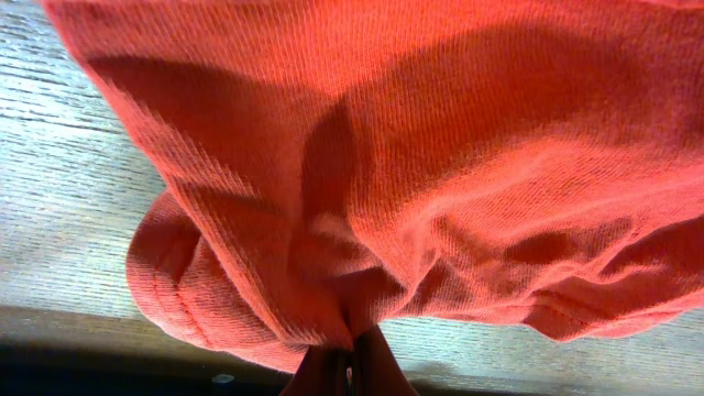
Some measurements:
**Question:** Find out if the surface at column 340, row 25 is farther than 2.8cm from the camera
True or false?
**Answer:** True

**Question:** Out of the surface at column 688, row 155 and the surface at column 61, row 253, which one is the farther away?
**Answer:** surface at column 61, row 253

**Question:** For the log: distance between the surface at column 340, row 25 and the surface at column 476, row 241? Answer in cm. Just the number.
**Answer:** 6.7

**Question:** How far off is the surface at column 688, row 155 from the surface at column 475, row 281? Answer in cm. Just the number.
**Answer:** 5.8

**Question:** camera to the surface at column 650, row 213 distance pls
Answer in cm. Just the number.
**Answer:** 9.6

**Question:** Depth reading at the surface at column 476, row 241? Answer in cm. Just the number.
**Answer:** 10.0

